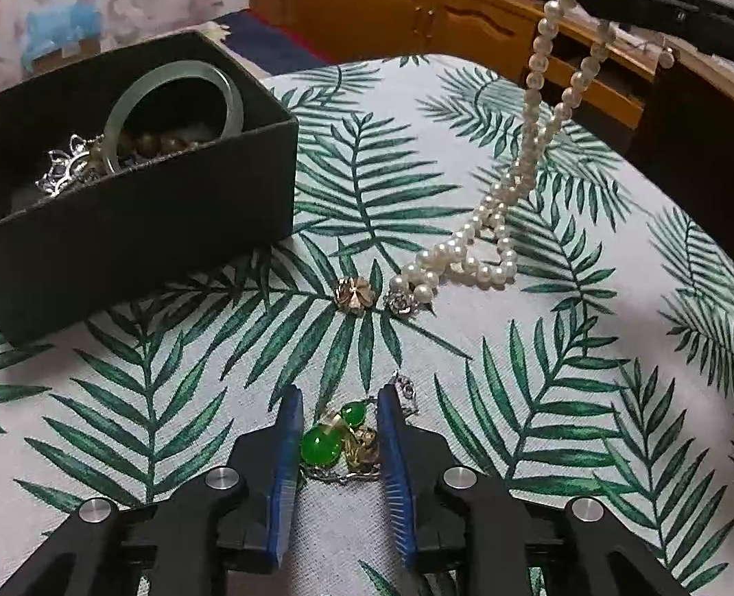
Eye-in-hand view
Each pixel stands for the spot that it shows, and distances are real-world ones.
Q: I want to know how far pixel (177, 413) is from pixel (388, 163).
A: Looks like 16.5 cm.
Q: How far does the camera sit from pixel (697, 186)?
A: Close to 56.2 cm.
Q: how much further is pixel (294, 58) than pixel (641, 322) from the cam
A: Around 78.0 cm deeper.
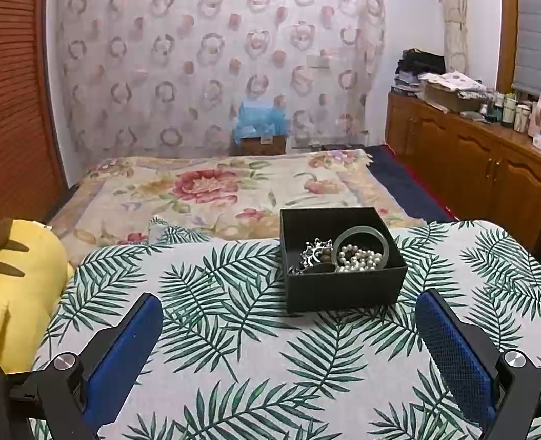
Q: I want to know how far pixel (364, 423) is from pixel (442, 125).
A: Looks like 185.1 cm.
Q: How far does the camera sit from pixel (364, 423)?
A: Close to 21.8 cm.
